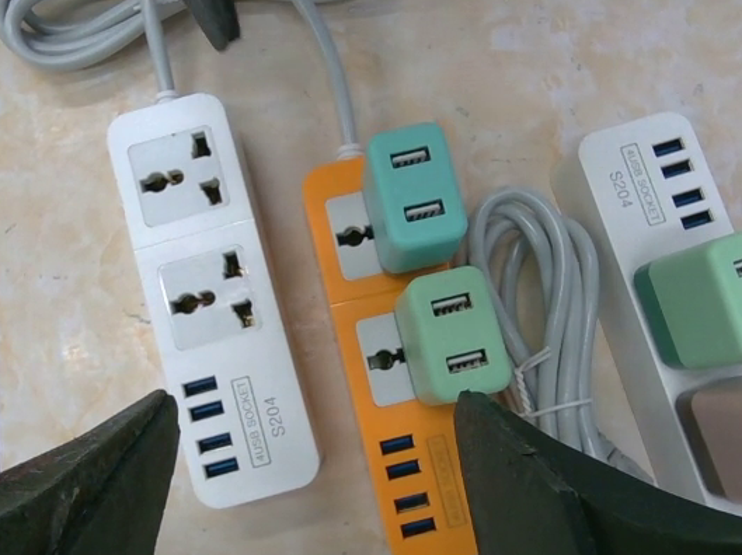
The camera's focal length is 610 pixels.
Horizontally, the teal plug at [411, 185] falls on this side of the gripper in the photo: right
Direction to move the gripper sideways, away from the orange socket strip at [420, 499]: left.
The vertical direction in the picture that takes the teal plug at [411, 185] to the orange socket strip at [420, 499] is down.
